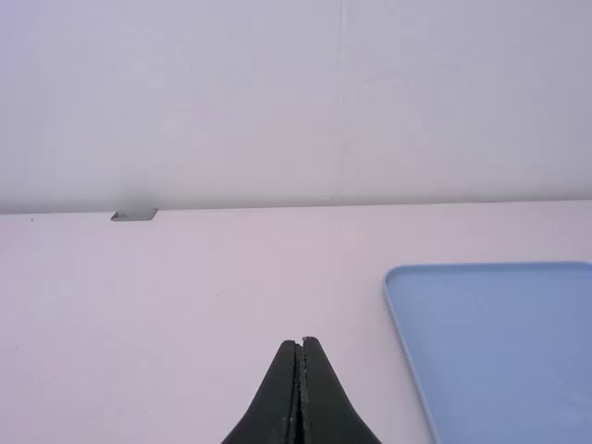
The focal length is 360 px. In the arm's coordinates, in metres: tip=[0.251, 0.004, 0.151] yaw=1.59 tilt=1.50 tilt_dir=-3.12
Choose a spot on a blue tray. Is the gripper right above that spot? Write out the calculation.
Blue tray: pixel (489, 342)
Going straight down, the gripper lands: below the image
Offset right in the image ≈ 0.175 m
Offset up in the image ≈ 0.175 m
Image right, in the arm's axes = (cos(yaw), sin(yaw)) = (cos(1.59), sin(1.59)) = (-0.019, 1.000)
Image up, in the arm's axes = (-sin(yaw), cos(yaw)) = (-1.000, -0.019)
Move = offset right × image right + offset up × image up = 0.175 × (-0.019, 1.000) + 0.175 × (-1.000, -0.019) = (-0.178, 0.172) m
Goal = tip + move = (0.251, 0.004) + (-0.178, 0.172) = (0.073, 0.176) m
Distance to move = √((-0.178)² + 0.172²) = 0.248 m
Lined up (within 0.02 m)? 0.248 ≥ 0.02, so no
